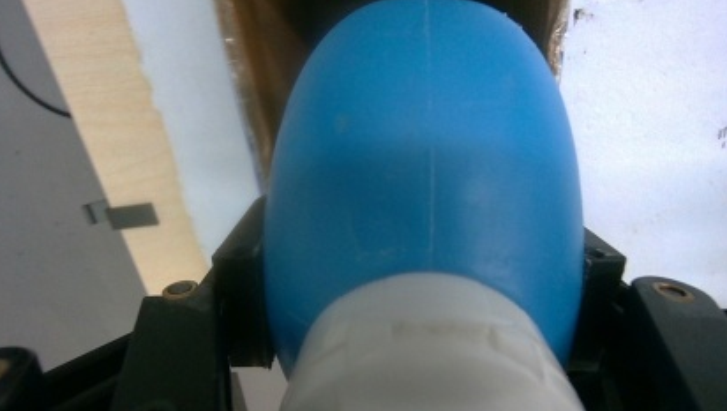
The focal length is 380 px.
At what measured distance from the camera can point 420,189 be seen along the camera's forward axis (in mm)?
65

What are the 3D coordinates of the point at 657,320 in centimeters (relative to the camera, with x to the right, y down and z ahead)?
(5.0, 2.0, 6.5)

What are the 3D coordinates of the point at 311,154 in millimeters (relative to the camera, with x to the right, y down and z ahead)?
(-10, -10, 71)

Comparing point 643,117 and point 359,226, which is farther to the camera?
point 643,117

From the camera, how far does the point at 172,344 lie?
6.1 cm

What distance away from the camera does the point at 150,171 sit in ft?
1.056

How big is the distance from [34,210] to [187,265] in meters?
1.026

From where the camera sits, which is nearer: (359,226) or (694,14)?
(359,226)

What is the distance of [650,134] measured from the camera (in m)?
0.279

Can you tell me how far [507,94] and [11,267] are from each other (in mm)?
1517

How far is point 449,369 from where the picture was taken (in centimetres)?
4.8

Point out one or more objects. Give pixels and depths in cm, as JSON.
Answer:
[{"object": "bottle", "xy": [424, 161], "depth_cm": 6.5}]

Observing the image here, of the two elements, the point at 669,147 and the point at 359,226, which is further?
the point at 669,147

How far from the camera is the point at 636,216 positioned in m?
0.303

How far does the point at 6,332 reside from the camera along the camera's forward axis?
1218 mm

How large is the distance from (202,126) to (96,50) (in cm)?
9.4

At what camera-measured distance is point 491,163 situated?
0.067 meters

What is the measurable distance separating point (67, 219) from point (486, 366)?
4.325 feet
